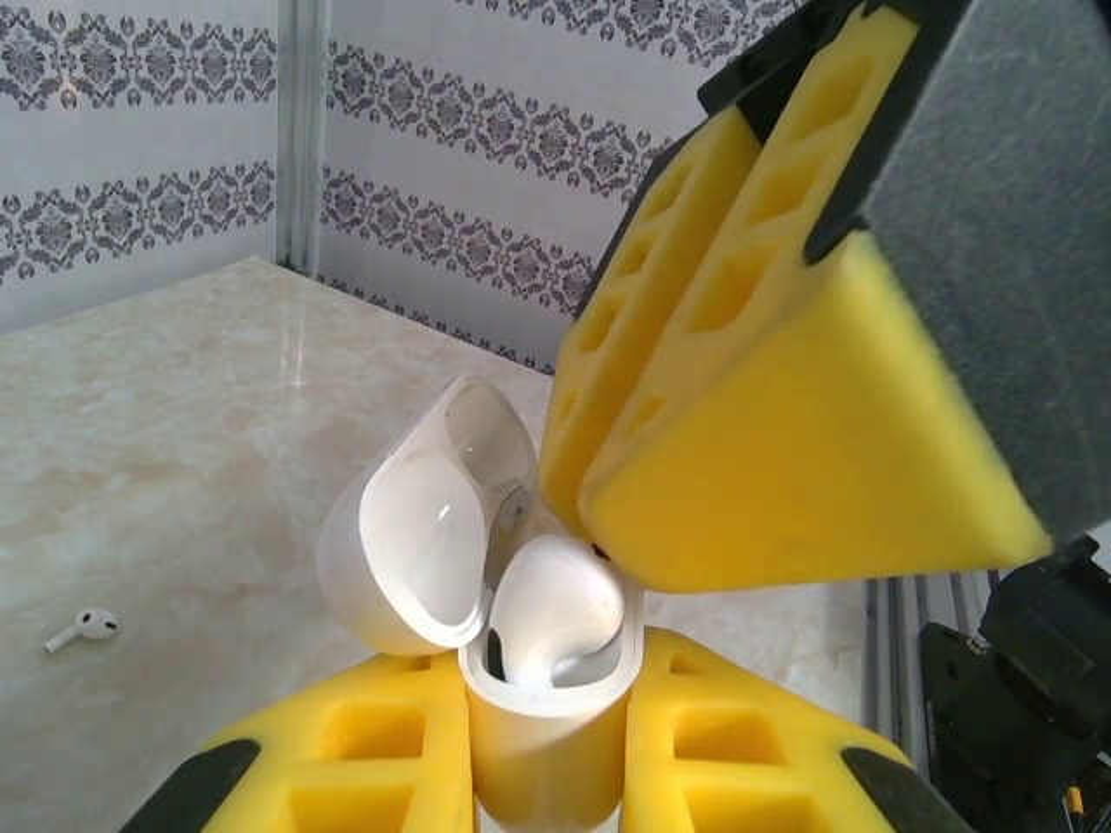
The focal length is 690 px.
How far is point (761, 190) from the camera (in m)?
0.07
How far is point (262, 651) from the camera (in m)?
0.37
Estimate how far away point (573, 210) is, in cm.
70.0
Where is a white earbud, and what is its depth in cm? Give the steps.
Location: (558, 608)
Edge pixels: (490, 669), (600, 559)
Apparent size = √((600 − 490)² + (669 − 559)²) = 156 px
Actual size ≈ 1.8 cm
Distance from the camera = focal length × actual size ÷ apparent size = 690 × 1.8 ÷ 156 = 8.0 cm
